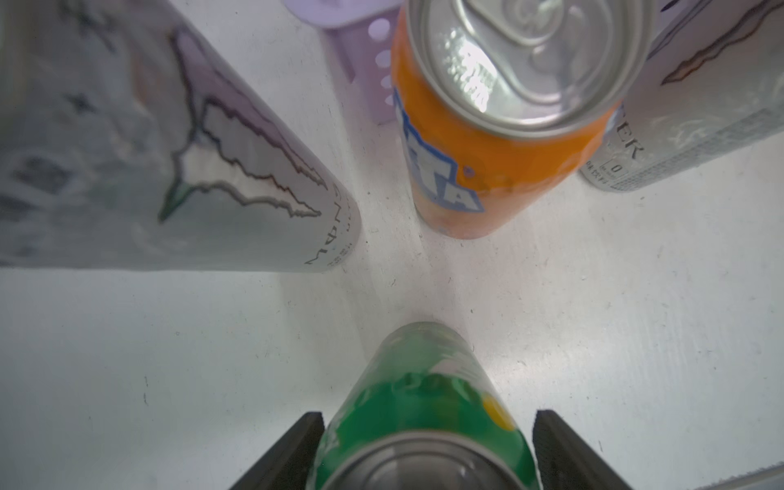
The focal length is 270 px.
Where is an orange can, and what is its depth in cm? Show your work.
Location: (513, 77)
Opposite edges: (397, 119), (608, 119)
Size in pixels = 608 - 397 = 211 px
Real size ≈ 5.0 cm
Distance = focal length · real size / size in pixels = 270 · 5.0 / 211 = 6.4 cm
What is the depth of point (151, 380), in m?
0.175
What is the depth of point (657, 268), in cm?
17.4
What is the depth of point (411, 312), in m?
0.174
